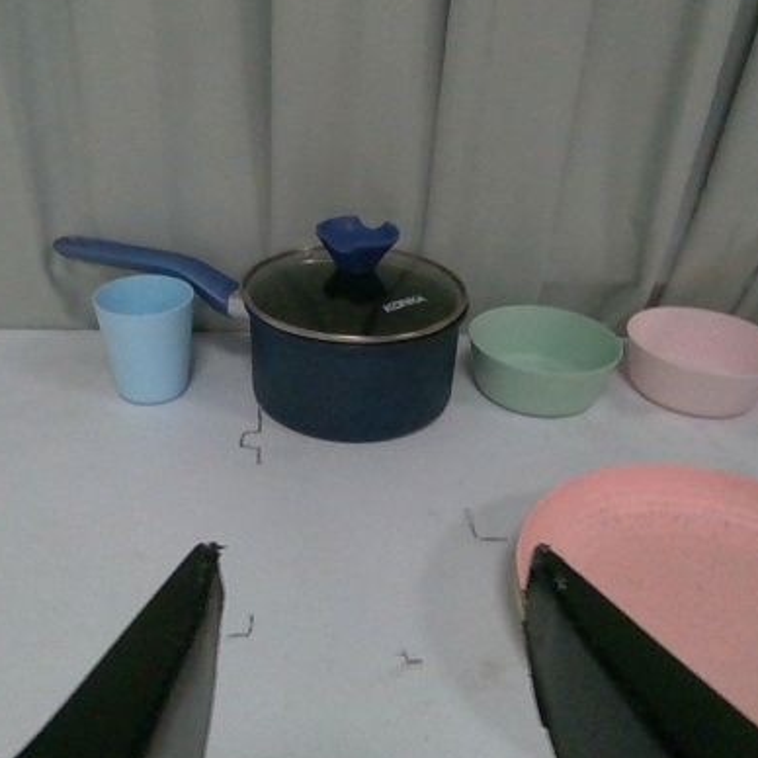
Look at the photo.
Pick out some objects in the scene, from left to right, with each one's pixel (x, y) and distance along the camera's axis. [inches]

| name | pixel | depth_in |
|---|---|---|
| light blue cup | [145, 321] | 22.4 |
| dark blue saucepan | [354, 336] | 20.6 |
| green bowl | [534, 360] | 26.2 |

